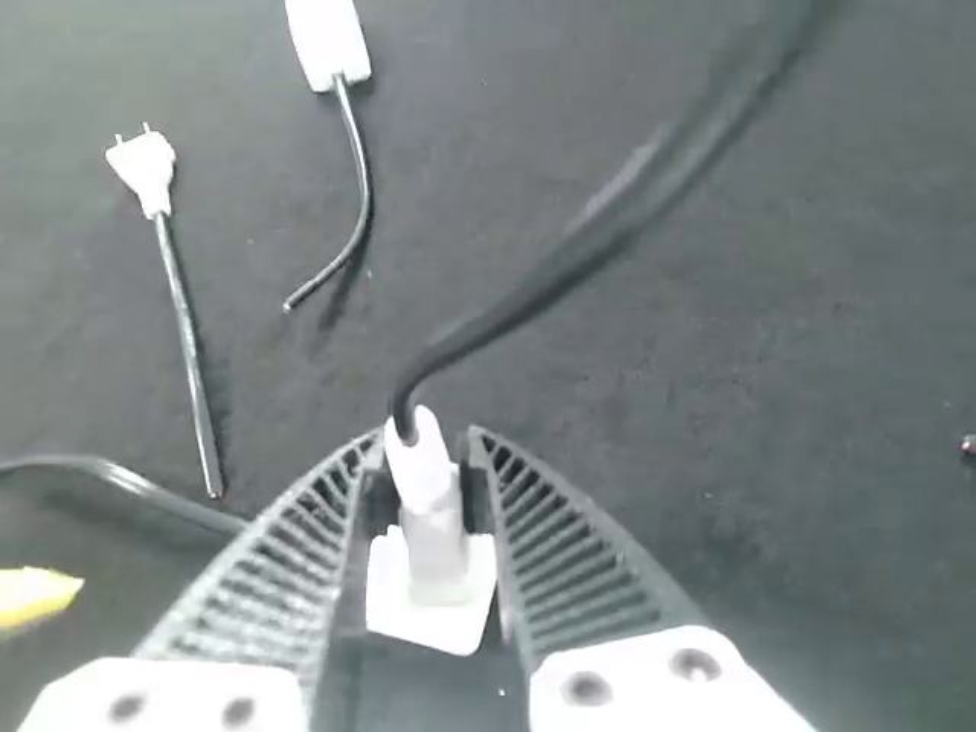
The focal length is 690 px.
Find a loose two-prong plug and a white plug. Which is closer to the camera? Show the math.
Loose two-prong plug: at (142, 170), depth ≈ 28.1 cm
White plug: at (429, 526), depth ≈ 12.4 cm
Depths: 12.4 < 28.1
Answer: white plug
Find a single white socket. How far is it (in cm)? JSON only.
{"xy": [328, 37], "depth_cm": 29.2}
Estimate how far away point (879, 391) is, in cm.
19.0
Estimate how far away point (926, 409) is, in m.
0.185
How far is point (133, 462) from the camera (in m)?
0.214
